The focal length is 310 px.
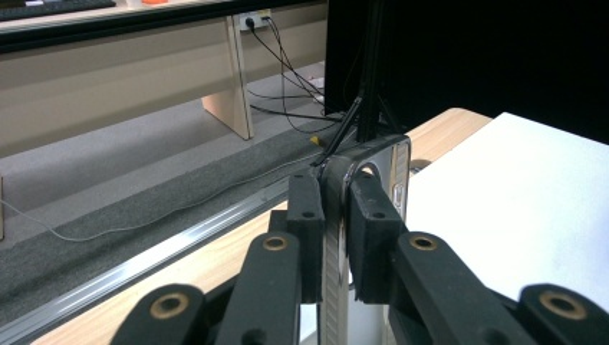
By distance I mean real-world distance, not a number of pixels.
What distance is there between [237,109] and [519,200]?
1553 millimetres

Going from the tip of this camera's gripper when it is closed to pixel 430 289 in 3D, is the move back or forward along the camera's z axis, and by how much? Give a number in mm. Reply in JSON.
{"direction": "back", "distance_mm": 57}

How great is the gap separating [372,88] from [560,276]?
1.285 m

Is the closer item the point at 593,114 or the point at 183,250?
the point at 593,114

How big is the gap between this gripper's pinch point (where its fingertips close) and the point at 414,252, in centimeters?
4.9

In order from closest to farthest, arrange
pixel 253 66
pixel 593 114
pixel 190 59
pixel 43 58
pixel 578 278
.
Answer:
1. pixel 578 278
2. pixel 593 114
3. pixel 43 58
4. pixel 190 59
5. pixel 253 66

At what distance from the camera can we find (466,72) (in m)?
1.175

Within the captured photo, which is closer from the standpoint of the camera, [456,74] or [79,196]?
[456,74]

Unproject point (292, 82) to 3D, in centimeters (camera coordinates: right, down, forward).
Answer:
(-8.5, -65.2, 225.1)

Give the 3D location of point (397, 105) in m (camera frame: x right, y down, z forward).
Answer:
(0.449, -0.325, 1.505)

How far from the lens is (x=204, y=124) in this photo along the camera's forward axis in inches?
79.67

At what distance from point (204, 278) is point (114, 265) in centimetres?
106.0

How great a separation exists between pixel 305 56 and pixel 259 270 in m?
1.845

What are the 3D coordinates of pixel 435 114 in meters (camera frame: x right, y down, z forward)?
(0.577, -0.257, 1.360)

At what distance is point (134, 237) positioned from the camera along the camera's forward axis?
4.253 ft

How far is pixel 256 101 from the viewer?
2.264 metres

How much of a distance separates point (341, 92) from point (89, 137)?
1580mm

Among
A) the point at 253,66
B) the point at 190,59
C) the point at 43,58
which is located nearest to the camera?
the point at 43,58

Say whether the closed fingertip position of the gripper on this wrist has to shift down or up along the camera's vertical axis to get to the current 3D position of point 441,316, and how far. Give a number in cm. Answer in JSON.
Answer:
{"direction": "down", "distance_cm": 1.6}

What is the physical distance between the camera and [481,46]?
109.5cm

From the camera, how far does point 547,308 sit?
0.177ft

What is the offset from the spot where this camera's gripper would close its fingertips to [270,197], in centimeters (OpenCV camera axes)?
(-16.5, 10.8, 134.7)

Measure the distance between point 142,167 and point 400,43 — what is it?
1432 mm

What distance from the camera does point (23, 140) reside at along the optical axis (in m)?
1.200

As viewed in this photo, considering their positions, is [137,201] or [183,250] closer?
[183,250]

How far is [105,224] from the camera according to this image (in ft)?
4.451

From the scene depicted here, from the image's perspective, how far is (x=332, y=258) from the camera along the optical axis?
0.099 m
